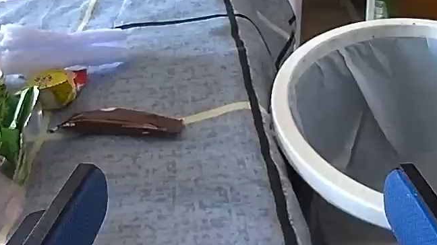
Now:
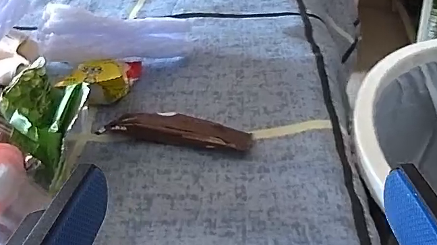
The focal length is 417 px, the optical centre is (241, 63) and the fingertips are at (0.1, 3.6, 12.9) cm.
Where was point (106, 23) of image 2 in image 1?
[51, 37]
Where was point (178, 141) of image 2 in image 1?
[118, 131]
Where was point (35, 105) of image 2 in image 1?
out of view
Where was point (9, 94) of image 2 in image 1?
out of view
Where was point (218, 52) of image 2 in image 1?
[153, 55]
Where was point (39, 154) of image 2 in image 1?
[3, 151]
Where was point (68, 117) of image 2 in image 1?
[23, 115]
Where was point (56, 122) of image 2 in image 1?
[15, 121]
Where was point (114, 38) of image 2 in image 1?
[60, 50]
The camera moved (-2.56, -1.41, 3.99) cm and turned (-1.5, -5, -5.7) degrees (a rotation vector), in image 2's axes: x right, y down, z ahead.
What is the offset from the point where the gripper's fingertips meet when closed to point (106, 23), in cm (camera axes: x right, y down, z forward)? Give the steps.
In image 1: (51, 37)
Lens distortion: too large to triangulate
Estimated depth ~ 26.5 cm
Right of the camera ~ -9.0 cm
Down from the camera ~ -2.6 cm
Offset = (right, down, depth) - fingertips = (-9.0, -2.6, 26.5) - (0.1, 3.6, 12.9) = (-9.1, -6.2, 13.6) cm
Between the fingers? no
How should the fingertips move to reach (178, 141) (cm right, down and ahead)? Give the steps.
In image 1: (118, 131)
Lens distortion: small
With the camera's turn undone = (118, 131) rotated by (1.5, 5, 5.7) degrees = (152, 108)
Disparity in y = 108 - 141 = -33 px
Pixels from centre = 108 - 63 = 45 px
Depth = (focal length * move down - pixels from centre * move ahead) / disparity = (417 * (-1.41) - 45 * 3.99) / (-33) = (-587.97 - 179.55) / (-33) = -767.52 / (-33) = 23.3 cm
Right of the camera ~ -3.6 cm
Down from the camera ~ 4.5 cm
Offset = (right, down, depth) - fingertips = (-3.6, 4.5, 23.3) - (0.1, 3.6, 12.9) = (-3.7, 0.9, 10.4) cm
Between the fingers? no
